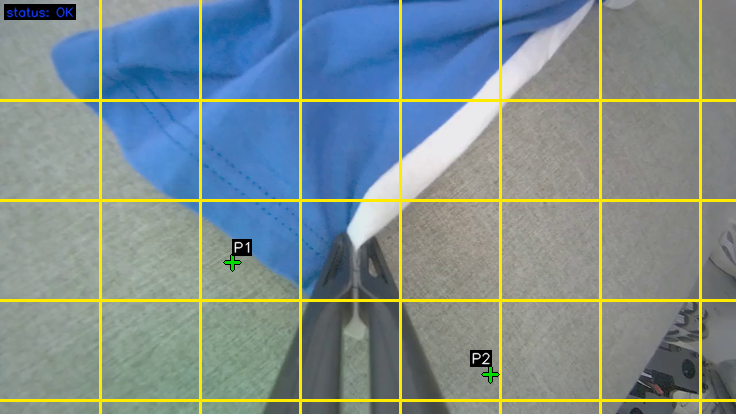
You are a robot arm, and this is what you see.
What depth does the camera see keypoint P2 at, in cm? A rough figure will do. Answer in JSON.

{"estimate_cm": 11}

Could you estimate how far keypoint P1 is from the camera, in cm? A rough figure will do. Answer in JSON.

{"estimate_cm": 10}

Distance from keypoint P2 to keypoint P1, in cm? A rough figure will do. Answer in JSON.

{"estimate_cm": 11}

